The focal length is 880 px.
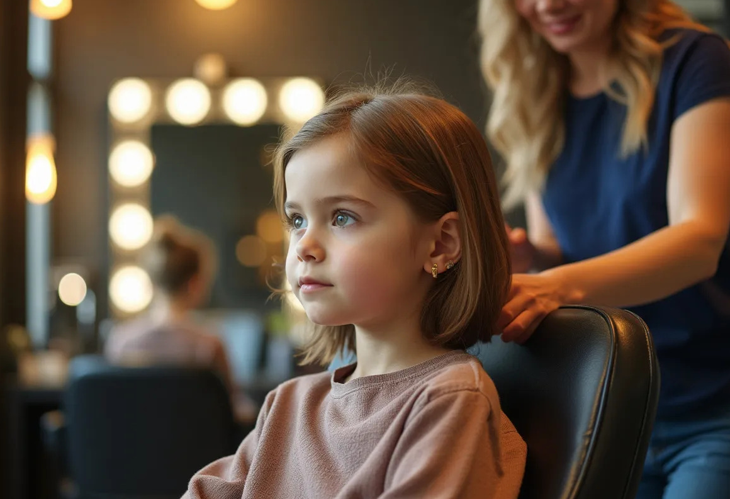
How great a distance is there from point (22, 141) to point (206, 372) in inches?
59.1

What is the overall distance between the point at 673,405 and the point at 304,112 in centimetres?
325

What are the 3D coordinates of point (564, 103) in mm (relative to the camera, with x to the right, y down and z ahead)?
(341, -249, 1504)

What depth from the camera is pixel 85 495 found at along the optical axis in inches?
99.6

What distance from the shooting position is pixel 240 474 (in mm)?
1078

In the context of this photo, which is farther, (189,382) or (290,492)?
(189,382)

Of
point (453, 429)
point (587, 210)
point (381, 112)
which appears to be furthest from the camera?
point (587, 210)

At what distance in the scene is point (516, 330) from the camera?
3.30 ft

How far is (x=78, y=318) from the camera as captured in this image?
411 centimetres

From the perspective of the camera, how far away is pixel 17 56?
3641mm

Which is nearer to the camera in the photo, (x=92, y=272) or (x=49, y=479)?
(x=49, y=479)

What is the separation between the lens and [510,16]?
149 centimetres

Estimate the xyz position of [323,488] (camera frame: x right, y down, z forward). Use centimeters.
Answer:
(-5, 26, 96)

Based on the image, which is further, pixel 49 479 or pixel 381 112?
pixel 49 479

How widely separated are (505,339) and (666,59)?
587 millimetres

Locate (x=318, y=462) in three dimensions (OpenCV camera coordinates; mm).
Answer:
(-52, 238, 982)

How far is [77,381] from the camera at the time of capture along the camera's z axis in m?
2.42

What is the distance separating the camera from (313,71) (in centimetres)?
417

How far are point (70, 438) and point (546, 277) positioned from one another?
6.12 ft

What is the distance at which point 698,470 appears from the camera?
115cm

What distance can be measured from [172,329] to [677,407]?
205 centimetres

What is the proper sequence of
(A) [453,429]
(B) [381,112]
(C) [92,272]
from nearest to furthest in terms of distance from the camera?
(A) [453,429] < (B) [381,112] < (C) [92,272]

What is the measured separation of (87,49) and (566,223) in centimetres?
337
